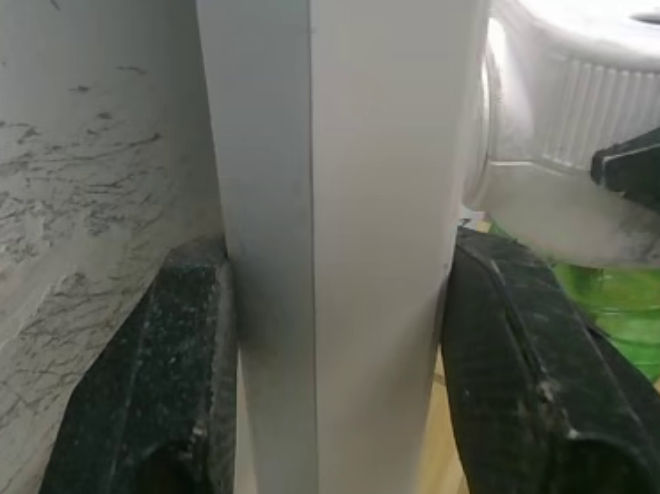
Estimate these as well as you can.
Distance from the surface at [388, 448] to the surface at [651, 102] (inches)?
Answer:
It comes to 2.6 in.
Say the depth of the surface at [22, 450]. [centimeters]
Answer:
It's roughly 10.8 cm from the lens.
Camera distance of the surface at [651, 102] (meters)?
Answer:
I'd say 0.107 m.
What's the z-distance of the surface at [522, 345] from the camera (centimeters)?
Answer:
It's 6.9 cm away.
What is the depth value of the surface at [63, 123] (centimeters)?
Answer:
9.2 cm.
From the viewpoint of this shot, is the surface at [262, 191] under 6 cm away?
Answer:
no
